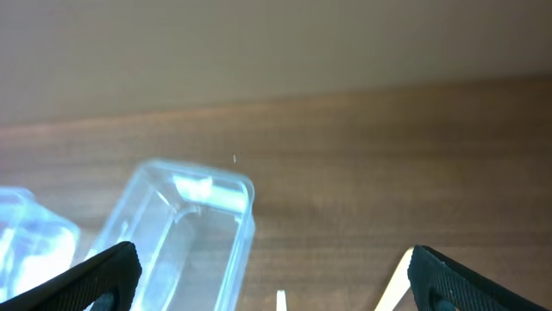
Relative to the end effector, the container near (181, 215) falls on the left.
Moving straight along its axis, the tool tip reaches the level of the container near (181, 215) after 23 cm.
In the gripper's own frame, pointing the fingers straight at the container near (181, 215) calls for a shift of 12 cm left and 15 cm down.
